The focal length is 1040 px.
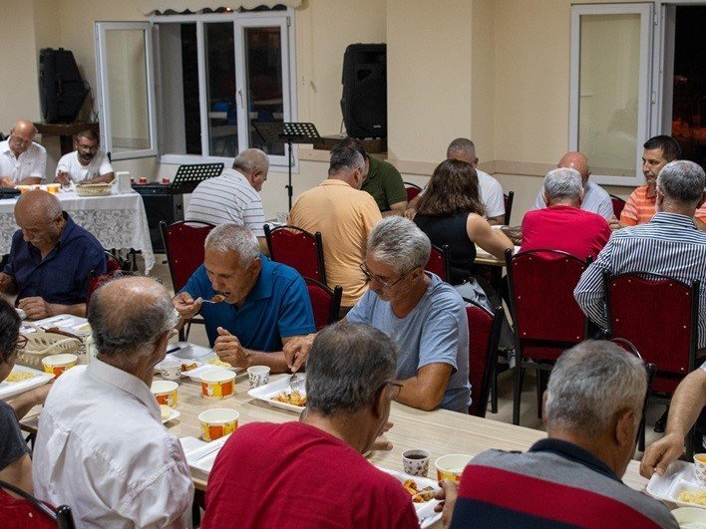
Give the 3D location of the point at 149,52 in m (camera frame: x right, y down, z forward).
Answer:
(-2.16, -2.25, 11.04)

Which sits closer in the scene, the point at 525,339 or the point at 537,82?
the point at 525,339

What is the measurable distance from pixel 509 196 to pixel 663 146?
1.40 meters

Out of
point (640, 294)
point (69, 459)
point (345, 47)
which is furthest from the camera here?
point (345, 47)

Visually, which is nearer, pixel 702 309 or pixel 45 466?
pixel 45 466

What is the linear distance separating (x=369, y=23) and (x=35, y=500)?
7744 mm

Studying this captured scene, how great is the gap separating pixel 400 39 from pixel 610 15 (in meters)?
1.78

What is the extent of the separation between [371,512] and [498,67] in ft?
24.0

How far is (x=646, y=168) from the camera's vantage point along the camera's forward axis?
667 centimetres

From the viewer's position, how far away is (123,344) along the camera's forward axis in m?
2.59

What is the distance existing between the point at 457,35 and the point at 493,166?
120 cm

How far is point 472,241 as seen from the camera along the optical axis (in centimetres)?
556

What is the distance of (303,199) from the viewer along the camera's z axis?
227 inches

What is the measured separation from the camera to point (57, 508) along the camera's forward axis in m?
2.17

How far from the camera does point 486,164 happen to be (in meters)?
8.94

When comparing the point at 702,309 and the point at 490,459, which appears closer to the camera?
the point at 490,459

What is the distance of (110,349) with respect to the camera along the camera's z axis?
8.53 feet

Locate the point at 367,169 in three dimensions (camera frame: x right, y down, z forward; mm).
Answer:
(94, -613, 6711)

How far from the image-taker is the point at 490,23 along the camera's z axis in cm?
873

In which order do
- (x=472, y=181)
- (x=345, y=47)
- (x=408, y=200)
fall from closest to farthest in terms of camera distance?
(x=472, y=181), (x=408, y=200), (x=345, y=47)

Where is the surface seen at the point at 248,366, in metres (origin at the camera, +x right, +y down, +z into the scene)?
(-0.37, 0.36, 3.71)

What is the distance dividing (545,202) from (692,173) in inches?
50.7

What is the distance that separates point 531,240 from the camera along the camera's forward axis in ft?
17.6
